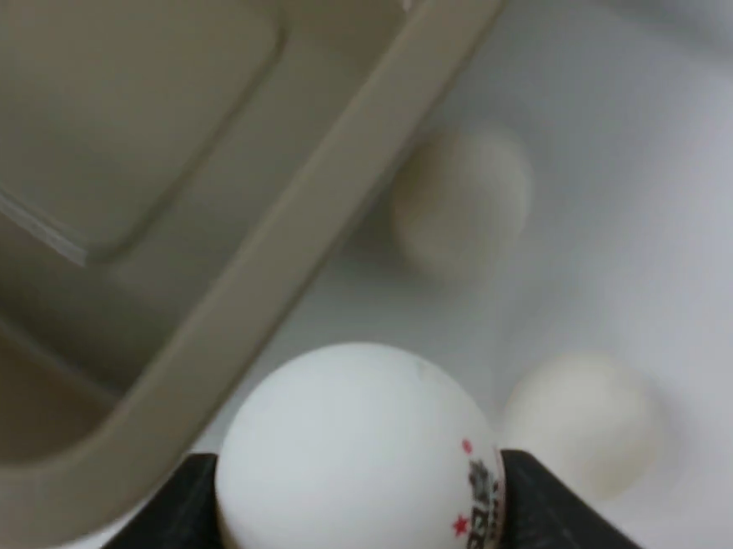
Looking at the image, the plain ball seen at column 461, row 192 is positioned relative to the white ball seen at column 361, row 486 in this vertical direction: up.
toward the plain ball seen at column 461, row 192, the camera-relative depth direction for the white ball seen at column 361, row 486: farther
